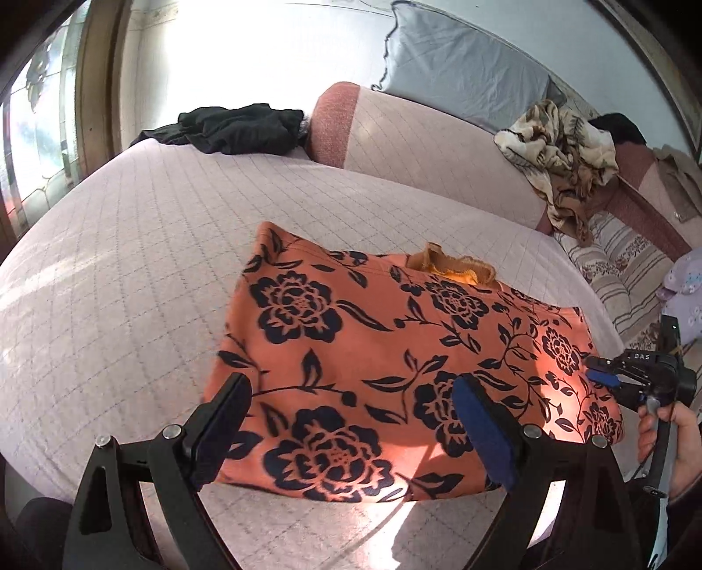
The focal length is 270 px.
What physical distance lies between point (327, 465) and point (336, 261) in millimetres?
197

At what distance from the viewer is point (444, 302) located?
0.920 feet

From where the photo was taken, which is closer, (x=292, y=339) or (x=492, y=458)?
(x=492, y=458)

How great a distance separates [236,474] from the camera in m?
0.127

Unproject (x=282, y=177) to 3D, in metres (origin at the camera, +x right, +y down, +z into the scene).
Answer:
(-0.128, -0.231, 0.460)

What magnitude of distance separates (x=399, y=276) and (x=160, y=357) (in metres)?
0.253

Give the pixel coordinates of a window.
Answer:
(40, 123)

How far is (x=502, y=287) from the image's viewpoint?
357 millimetres

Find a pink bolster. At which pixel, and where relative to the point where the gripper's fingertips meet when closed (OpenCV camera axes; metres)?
(430, 145), offset (0.201, -0.422, 0.442)

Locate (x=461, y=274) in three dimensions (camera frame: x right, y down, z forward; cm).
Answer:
(15.4, -3.7, 35.1)

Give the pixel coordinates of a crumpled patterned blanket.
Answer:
(562, 149)

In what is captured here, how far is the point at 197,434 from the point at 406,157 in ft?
2.223

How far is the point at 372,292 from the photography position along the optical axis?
259 mm

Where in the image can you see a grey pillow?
(461, 79)

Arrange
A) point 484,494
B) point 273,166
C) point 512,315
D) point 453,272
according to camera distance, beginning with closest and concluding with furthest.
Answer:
point 484,494, point 512,315, point 453,272, point 273,166

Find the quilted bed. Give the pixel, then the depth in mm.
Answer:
(132, 285), 220 mm

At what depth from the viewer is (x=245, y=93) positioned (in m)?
0.686

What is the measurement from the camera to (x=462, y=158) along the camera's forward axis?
1.933 feet

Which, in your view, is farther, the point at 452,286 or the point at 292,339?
the point at 452,286

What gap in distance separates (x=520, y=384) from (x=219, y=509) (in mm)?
275

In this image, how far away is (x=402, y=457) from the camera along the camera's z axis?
0.505ft

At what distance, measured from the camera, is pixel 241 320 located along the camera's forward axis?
195mm
